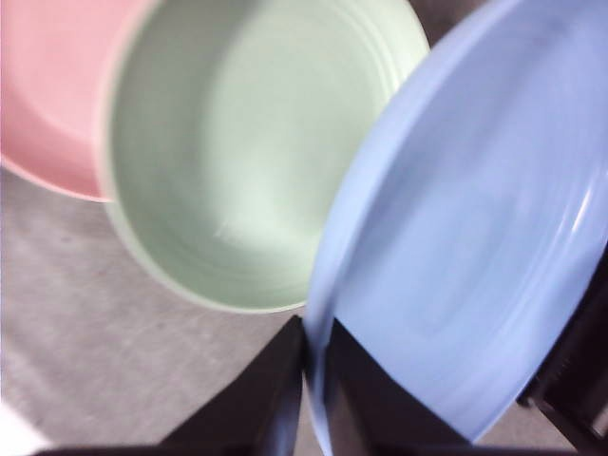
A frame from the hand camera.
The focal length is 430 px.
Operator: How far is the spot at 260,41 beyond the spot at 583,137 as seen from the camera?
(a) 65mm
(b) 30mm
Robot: b
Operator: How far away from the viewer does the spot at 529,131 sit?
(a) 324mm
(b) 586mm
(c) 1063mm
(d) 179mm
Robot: d
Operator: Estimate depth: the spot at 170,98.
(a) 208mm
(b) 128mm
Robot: a
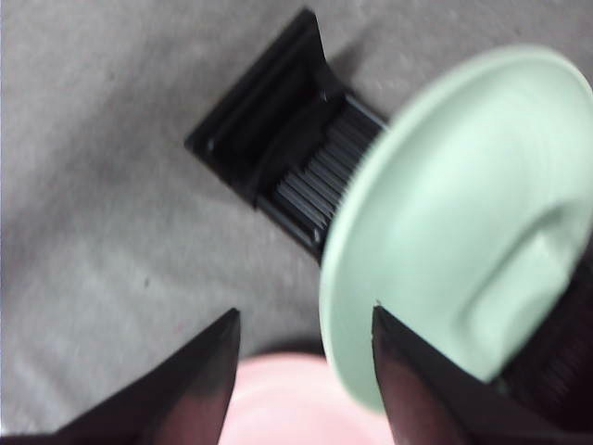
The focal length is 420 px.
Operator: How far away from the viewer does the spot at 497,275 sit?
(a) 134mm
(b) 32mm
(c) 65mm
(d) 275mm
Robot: d
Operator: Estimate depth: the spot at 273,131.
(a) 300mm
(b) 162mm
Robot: a
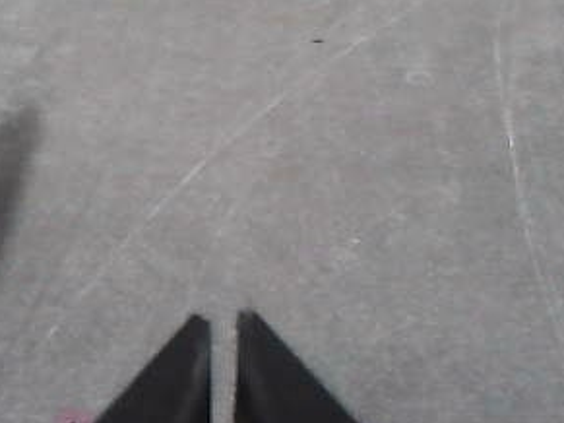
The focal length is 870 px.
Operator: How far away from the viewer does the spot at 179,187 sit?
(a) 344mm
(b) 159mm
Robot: a
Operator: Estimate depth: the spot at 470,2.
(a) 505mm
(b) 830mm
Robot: a
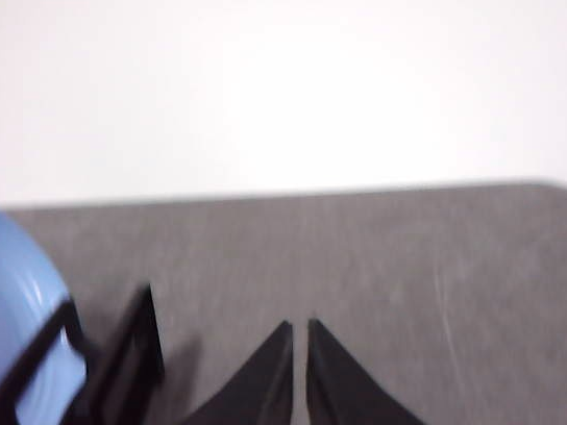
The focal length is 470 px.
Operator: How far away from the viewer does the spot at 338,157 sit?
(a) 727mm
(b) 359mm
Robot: a
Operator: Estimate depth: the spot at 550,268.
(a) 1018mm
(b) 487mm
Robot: b
